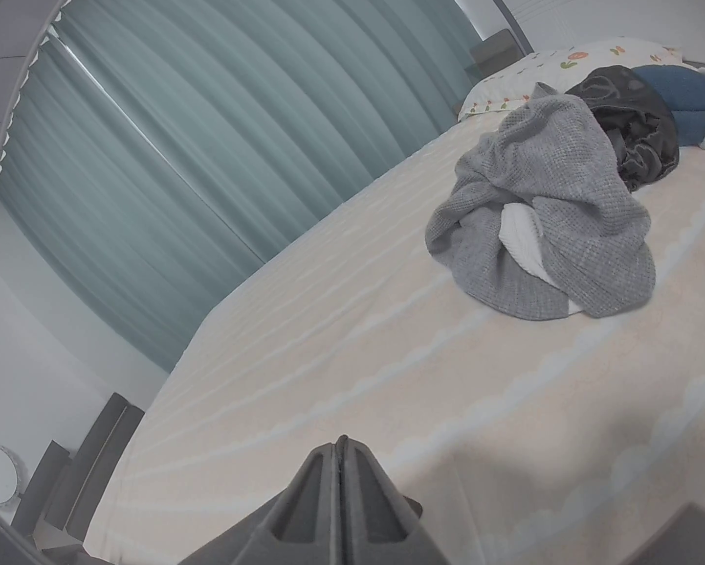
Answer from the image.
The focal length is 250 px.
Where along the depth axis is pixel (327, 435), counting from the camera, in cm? 19.7 cm
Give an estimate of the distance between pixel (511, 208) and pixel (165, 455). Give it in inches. 26.1 in
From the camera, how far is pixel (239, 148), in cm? 117.4 cm
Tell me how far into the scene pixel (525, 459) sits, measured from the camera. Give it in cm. 10.3 cm
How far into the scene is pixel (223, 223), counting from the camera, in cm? 135.8 cm
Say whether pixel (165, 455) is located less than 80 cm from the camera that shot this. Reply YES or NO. YES
